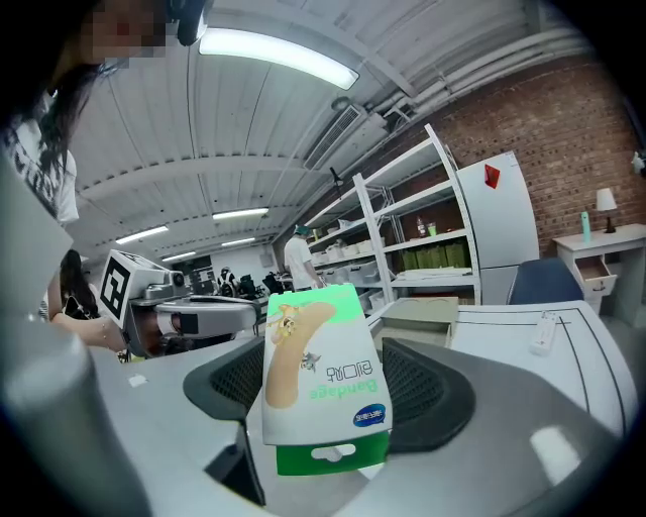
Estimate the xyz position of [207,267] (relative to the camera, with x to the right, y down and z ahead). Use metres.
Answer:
(-4.395, 0.231, 5.015)

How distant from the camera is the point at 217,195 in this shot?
253.3cm

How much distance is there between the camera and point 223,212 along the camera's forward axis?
270.0 cm

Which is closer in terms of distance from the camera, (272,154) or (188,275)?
(272,154)

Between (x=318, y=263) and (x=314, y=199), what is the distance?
5.777 feet

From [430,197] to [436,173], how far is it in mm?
561

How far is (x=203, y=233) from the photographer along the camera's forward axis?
13.033 feet

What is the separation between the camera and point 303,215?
4.295 m

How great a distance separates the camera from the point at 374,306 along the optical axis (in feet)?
6.418

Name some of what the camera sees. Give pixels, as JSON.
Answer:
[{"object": "package", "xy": [324, 373]}]

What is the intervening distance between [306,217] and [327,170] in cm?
190.6

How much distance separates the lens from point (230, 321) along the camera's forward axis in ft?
0.435

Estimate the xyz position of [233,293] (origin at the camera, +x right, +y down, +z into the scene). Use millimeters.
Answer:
(-1839, 668, 2860)

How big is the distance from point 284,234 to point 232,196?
281.4 cm

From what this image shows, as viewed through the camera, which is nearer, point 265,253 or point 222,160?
point 222,160

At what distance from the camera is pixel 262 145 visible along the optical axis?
5.864 feet

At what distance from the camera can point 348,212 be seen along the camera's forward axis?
9.177ft

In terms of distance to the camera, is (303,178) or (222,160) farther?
(303,178)
